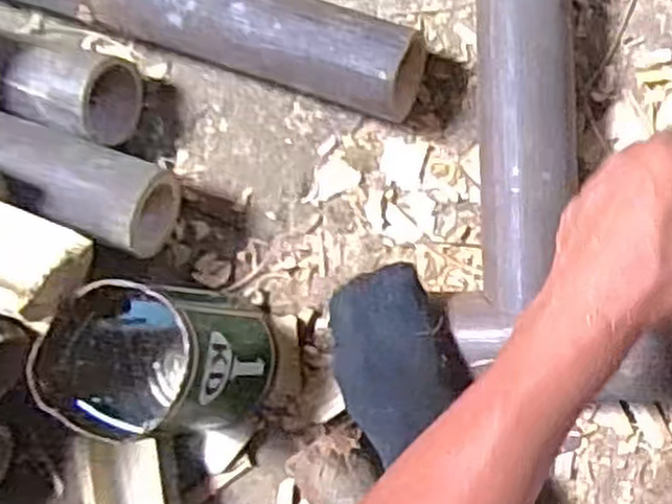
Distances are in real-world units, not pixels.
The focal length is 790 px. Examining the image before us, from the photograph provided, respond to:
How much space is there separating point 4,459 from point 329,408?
254 mm

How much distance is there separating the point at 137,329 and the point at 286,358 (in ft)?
0.335

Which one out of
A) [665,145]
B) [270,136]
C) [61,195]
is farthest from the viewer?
[270,136]

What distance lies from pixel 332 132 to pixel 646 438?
1.076ft

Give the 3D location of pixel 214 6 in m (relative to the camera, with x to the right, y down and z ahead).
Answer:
(-0.075, -0.166, 0.584)

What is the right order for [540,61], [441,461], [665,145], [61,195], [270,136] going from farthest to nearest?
[270,136]
[61,195]
[540,61]
[665,145]
[441,461]

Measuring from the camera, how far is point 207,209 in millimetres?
652

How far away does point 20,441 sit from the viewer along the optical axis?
68.9 centimetres

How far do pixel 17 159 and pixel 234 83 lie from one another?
0.513 ft

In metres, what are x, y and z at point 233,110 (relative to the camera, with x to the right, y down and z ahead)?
(-0.071, -0.108, 0.652)

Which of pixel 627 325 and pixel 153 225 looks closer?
pixel 627 325

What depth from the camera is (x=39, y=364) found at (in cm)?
54.9

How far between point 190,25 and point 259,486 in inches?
13.24

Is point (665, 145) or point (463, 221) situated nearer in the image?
point (665, 145)

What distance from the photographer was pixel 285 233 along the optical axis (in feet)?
2.068

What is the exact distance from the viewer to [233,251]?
25.39 inches

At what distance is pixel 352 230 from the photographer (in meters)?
0.616

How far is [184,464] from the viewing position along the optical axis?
623 millimetres

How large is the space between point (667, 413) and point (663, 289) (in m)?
0.245

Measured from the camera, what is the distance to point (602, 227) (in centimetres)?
34.6

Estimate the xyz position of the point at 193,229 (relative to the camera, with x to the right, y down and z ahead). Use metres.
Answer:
(-0.100, -0.016, 0.652)

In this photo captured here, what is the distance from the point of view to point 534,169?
49.9 cm
